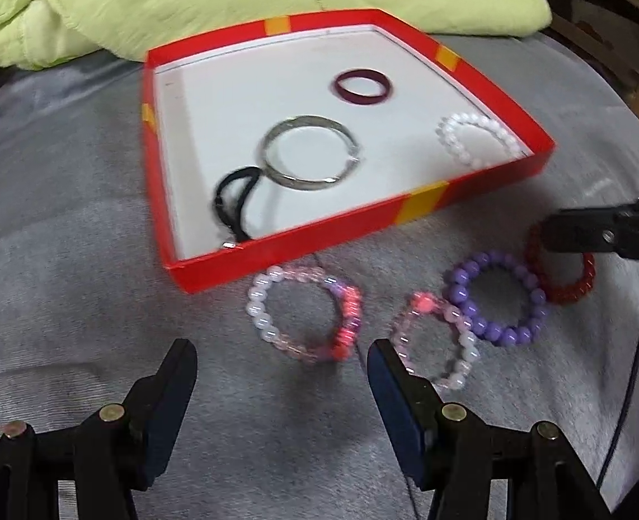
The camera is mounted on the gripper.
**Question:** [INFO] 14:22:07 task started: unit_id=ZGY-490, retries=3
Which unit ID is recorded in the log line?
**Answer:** ZGY-490

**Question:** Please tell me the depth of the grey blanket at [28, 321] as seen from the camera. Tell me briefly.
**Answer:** 15.0 centimeters.

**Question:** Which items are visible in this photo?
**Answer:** A red-rimmed box with a white interior, several beaded bracelets, a silver-coloured bangle, black and maroon bands, grey and yellow-green fabric, and black gripper parts are visible.

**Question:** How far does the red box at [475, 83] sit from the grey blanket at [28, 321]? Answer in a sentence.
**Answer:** It comes to 38.2 centimeters.

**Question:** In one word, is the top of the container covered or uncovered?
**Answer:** Uncovered

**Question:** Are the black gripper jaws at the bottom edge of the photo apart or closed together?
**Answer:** Apart, so open

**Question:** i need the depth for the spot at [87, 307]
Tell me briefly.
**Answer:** 15.9 centimeters from the camera.

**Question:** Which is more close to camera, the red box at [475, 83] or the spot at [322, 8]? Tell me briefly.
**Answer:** Closer: the red box at [475, 83]

